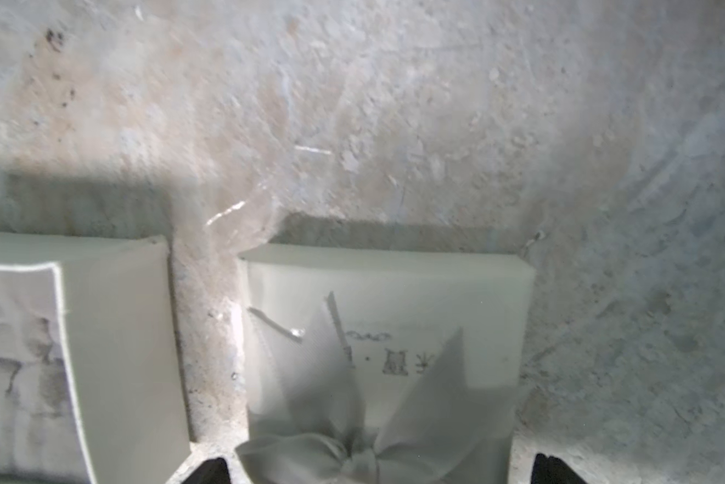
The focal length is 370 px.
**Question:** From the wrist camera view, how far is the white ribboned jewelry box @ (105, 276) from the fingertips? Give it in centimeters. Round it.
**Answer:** About 8 centimeters.

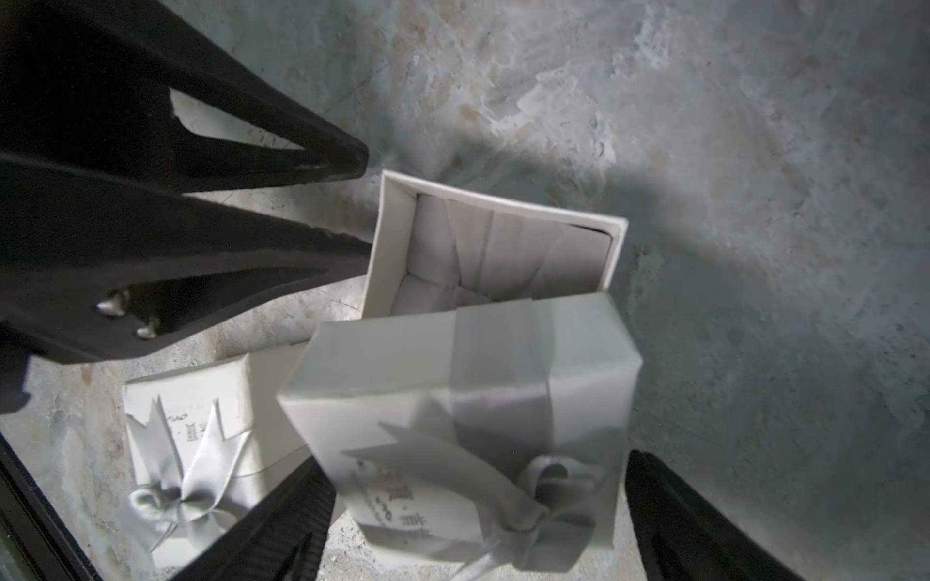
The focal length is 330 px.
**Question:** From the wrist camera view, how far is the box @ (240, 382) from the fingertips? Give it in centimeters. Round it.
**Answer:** About 9 centimeters.

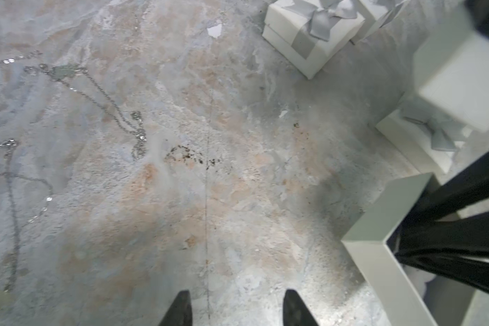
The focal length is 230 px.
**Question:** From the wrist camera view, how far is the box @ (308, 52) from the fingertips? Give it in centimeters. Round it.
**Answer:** About 22 centimeters.

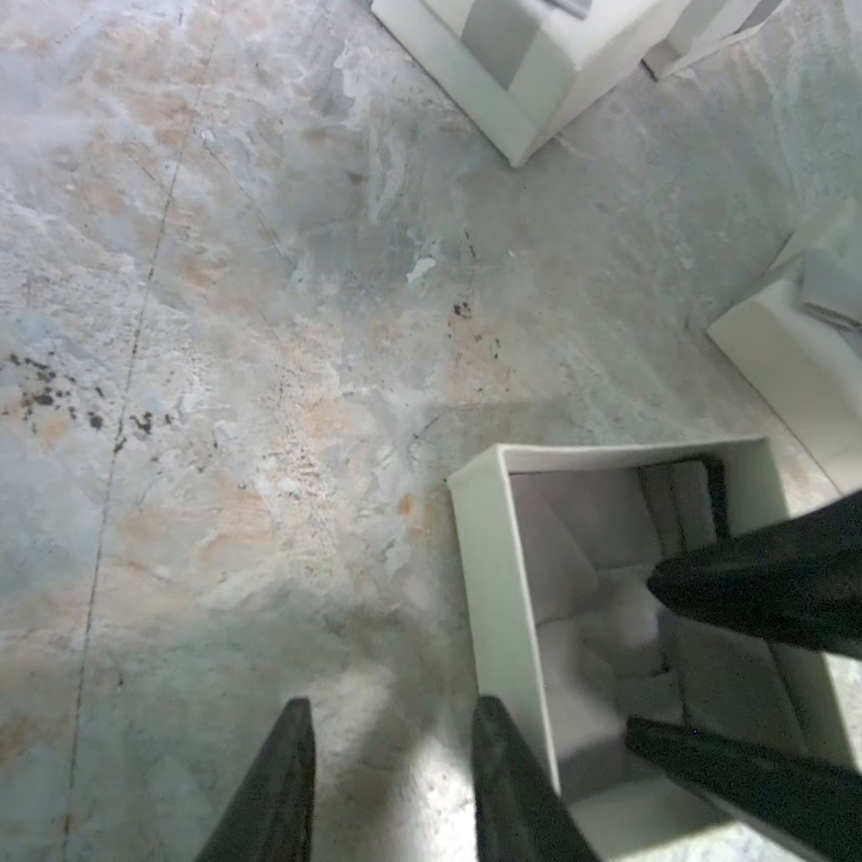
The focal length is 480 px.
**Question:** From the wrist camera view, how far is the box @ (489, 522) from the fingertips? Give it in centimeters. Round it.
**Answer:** About 4 centimeters.

